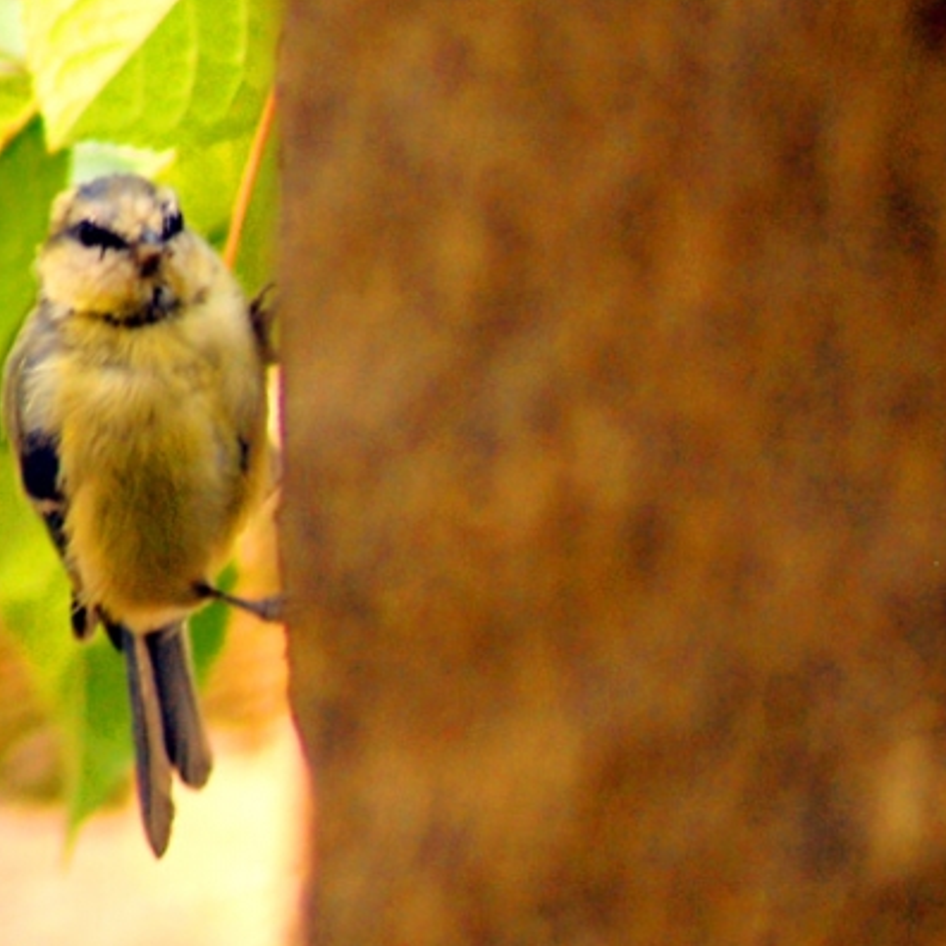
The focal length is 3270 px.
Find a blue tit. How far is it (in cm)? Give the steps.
Location: (139, 447)
Edge pixels: (120, 175), (163, 849)
Size in the image = sqrt((163 - 120)^2 + (849 - 175)^2) = 675 px
Actual size ≈ 11.1 cm
Depth = focal length * actual size / size in the image = 3270 * 11.1 / 675 = 53.8 cm
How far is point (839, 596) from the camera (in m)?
0.319
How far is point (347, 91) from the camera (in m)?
0.339
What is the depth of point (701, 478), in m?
0.323
